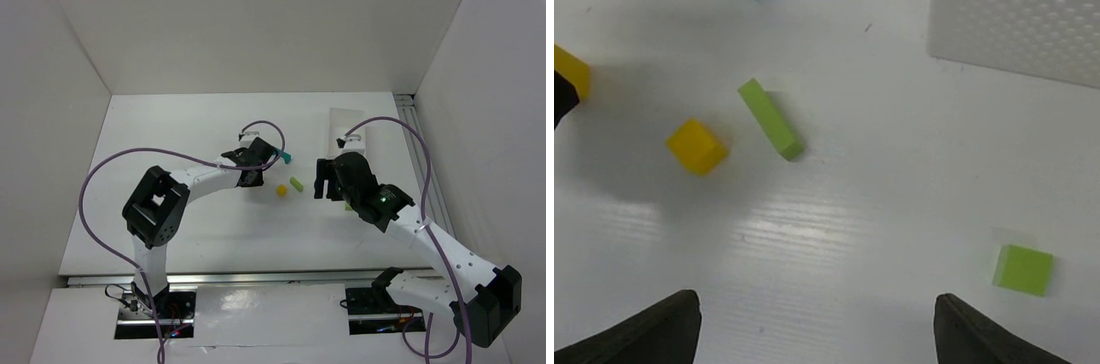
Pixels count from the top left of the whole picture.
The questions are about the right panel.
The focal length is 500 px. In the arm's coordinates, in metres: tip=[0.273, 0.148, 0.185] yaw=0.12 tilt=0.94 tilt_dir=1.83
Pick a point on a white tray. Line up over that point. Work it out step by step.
White tray: pixel (1063, 18)
Going straight down, the gripper lands at: (874, 287)
Gap right in the image ≈ 0.099 m
Gap up in the image ≈ 0.132 m
Image right, in the arm's axes = (cos(yaw), sin(yaw)) = (cos(0.12), sin(0.12)) = (0.993, 0.120)
Image up, in the arm's axes = (-sin(yaw), cos(yaw)) = (-0.120, 0.993)
Move = gap right × image right + gap up × image up = 0.099 × (0.993, 0.120) + 0.132 × (-0.120, 0.993) = (0.082, 0.143) m
Target = tip + move = (0.273, 0.148) + (0.082, 0.143) = (0.355, 0.291) m
Distance to move = √(0.082² + 0.143²) = 0.165 m
Lined up before moving (within 0.02 m)? 0.165 ≥ 0.02, so no
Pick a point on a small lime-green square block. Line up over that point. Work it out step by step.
Small lime-green square block: pixel (1023, 269)
Going straight down, the gripper lands at: (874, 287)
Gap right in the image ≈ 0.088 m
Gap up in the image ≈ 0.012 m
Image right, in the arm's axes = (cos(yaw), sin(yaw)) = (cos(0.12), sin(0.12)) = (0.993, 0.120)
Image up, in the arm's axes = (-sin(yaw), cos(yaw)) = (-0.120, 0.993)
Move = gap right × image right + gap up × image up = 0.088 × (0.993, 0.120) + 0.012 × (-0.120, 0.993) = (0.086, 0.022) m
Target = tip + move = (0.273, 0.148) + (0.086, 0.022) = (0.359, 0.170) m
Distance to move = √(0.086² + 0.022²) = 0.089 m
Lined up before moving (within 0.02 m)? 0.089 ≥ 0.02, so no
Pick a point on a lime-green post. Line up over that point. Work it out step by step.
Lime-green post: pixel (770, 118)
Going straight down, the gripper lands at: (874, 287)
Gap right in the image ≈ -0.061 m
Gap up in the image ≈ 0.104 m
Image right, in the arm's axes = (cos(yaw), sin(yaw)) = (cos(0.12), sin(0.12)) = (0.993, 0.120)
Image up, in the arm's axes = (-sin(yaw), cos(yaw)) = (-0.120, 0.993)
Move = gap right × image right + gap up × image up = -0.061 × (0.993, 0.120) + 0.104 × (-0.120, 0.993) = (-0.073, 0.096) m
Target = tip + move = (0.273, 0.148) + (-0.073, 0.096) = (0.200, 0.244) m
Distance to move = √((-0.073)² + 0.096²) = 0.121 m
Lined up before moving (within 0.02 m)? 0.121 ≥ 0.02, so no
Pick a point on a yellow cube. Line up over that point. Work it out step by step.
Yellow cube: pixel (694, 148)
Going straight down, the gripper lands at: (874, 287)
Gap right in the image ≈ -0.110 m
Gap up in the image ≈ 0.087 m
Image right, in the arm's axes = (cos(yaw), sin(yaw)) = (cos(0.12), sin(0.12)) = (0.993, 0.120)
Image up, in the arm's axes = (-sin(yaw), cos(yaw)) = (-0.120, 0.993)
Move = gap right × image right + gap up × image up = -0.110 × (0.993, 0.120) + 0.087 × (-0.120, 0.993) = (-0.120, 0.073) m
Target = tip + move = (0.273, 0.148) + (-0.120, 0.073) = (0.153, 0.221) m
Distance to move = √((-0.120)² + 0.073²) = 0.140 m
Lined up before moving (within 0.02 m)? 0.140 ≥ 0.02, so no
